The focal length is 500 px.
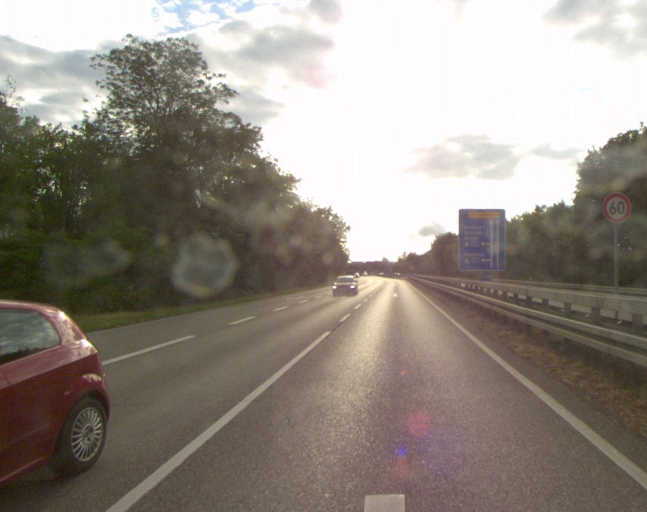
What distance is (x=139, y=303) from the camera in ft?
85.2

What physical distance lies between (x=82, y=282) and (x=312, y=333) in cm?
1376

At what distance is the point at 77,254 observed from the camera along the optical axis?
939 inches

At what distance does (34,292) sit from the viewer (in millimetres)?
20916

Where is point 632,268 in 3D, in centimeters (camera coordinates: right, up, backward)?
(2271, -94, -3386)

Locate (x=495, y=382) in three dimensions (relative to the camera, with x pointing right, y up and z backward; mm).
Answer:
(2579, -1869, -7104)

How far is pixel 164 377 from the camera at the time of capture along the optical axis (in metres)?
8.96

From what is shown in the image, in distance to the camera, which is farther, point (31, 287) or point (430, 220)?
point (430, 220)

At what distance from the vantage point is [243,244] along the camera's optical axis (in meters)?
43.0

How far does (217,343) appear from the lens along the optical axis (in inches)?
519

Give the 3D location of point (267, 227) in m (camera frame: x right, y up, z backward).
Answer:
(-4.47, 2.39, -44.37)

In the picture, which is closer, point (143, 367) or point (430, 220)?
point (143, 367)

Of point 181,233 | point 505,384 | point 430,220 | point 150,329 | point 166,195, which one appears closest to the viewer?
point 505,384

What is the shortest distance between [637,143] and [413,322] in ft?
92.5

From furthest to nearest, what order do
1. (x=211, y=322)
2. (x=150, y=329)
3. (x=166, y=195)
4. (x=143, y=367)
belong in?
(x=166, y=195) → (x=211, y=322) → (x=150, y=329) → (x=143, y=367)

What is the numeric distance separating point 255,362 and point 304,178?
54.3 metres

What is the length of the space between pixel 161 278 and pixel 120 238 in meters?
2.91

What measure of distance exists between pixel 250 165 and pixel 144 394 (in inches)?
1375

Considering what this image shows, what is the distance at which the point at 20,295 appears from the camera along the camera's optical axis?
2050 centimetres

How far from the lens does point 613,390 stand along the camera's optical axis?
5748 mm

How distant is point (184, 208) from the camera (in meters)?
30.6

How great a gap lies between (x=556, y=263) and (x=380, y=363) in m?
49.5

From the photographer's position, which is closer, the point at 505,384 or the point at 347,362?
the point at 505,384
